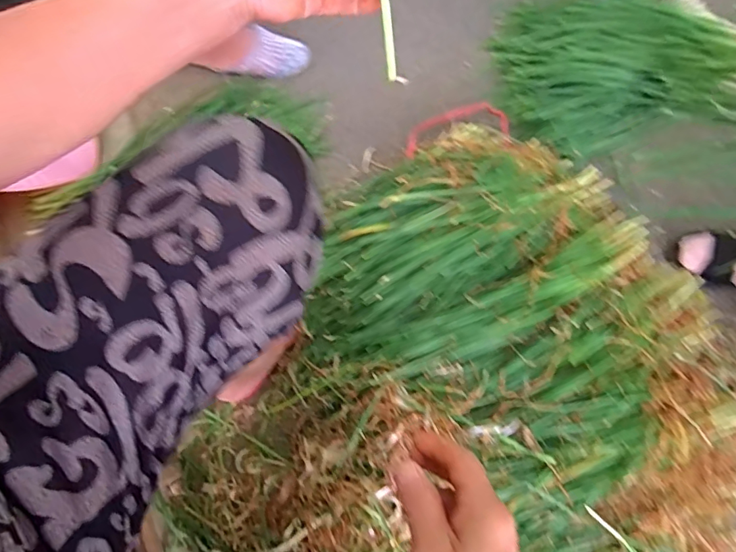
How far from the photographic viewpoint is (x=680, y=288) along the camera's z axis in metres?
0.625

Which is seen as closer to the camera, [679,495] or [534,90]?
[679,495]

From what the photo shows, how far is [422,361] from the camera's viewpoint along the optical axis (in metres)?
0.583

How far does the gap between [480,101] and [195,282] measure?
2.302 feet

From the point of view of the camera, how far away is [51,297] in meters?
0.282

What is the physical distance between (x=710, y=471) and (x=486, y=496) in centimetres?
47.1

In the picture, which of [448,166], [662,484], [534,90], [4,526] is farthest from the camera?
[534,90]

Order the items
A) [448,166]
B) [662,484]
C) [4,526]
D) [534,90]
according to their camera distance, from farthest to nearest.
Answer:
1. [534,90]
2. [448,166]
3. [662,484]
4. [4,526]

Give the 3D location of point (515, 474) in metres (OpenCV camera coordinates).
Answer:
(0.177, 0.238, 0.559)

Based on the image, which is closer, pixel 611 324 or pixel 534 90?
pixel 611 324

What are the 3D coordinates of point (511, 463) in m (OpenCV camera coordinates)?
(0.173, 0.225, 0.559)

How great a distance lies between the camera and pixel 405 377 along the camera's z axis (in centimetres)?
58.9

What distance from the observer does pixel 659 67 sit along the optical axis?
78.0 centimetres

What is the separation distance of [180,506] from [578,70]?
90.2cm

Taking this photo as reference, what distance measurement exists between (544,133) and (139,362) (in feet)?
2.383

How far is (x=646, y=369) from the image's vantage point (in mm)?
586

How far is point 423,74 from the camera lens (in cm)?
87.0

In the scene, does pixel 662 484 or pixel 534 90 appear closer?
pixel 662 484

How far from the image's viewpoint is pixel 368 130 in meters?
0.841

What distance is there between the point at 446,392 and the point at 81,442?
399mm

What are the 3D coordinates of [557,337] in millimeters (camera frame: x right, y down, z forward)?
(239, 77, 585)

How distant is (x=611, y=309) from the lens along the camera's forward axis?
1.938ft

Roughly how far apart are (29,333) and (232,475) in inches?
15.65
